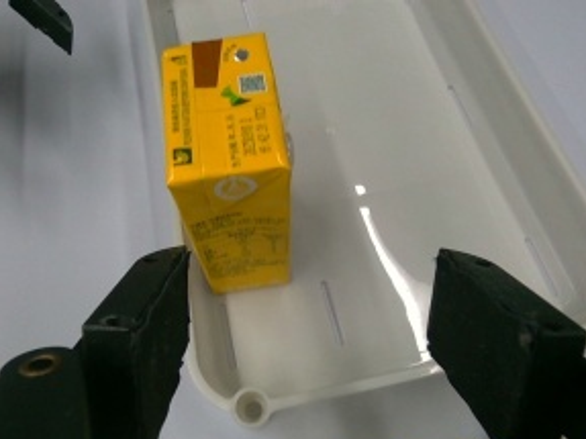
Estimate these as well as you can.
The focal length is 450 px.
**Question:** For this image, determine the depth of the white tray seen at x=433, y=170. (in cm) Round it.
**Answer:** About 27 cm

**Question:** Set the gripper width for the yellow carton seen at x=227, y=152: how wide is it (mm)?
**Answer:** About 40 mm

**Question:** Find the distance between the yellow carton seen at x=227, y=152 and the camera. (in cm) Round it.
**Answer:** About 15 cm

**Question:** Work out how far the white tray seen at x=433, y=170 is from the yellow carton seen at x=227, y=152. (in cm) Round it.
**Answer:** About 17 cm

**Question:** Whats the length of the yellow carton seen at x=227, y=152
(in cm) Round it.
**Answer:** About 11 cm

